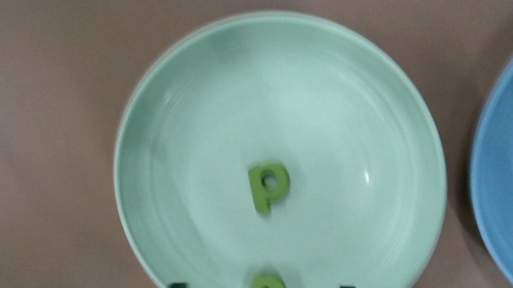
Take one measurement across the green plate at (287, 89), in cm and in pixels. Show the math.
Real span ≈ 20.0 cm
Edge pixels: (132, 245), (426, 108)
Span in the image = √((426 − 132)² + (245 − 108)²) = 324 px
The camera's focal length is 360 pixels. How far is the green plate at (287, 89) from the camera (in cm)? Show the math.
Depth = focal length × real span / span in the image = 360 × 20.0 / 324 = 22.2 cm
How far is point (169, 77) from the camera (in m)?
0.21
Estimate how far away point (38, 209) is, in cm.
26.8
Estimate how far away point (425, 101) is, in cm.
21.6
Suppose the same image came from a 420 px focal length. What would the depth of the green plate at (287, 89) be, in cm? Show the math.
Depth = focal length × real span / span in the image = 420 × 20.0 / 324 = 25.9 cm
